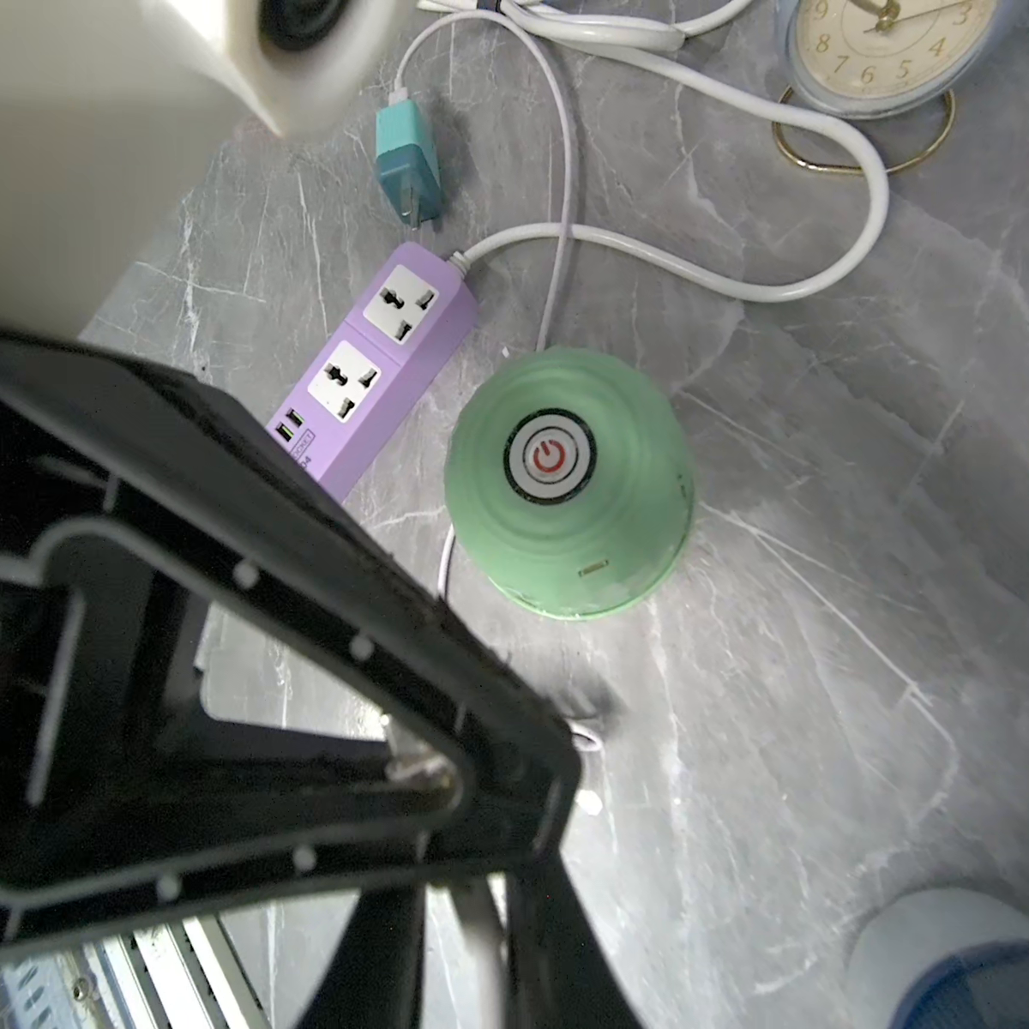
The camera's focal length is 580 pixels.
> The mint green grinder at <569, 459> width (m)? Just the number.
0.077
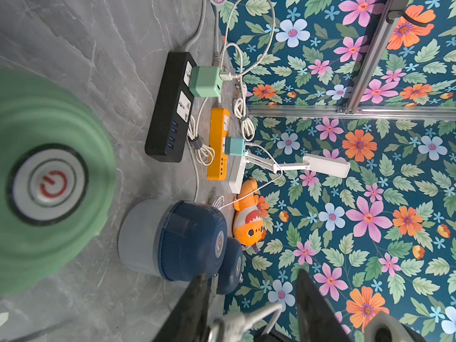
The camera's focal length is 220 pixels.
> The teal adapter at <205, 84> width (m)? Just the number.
0.051
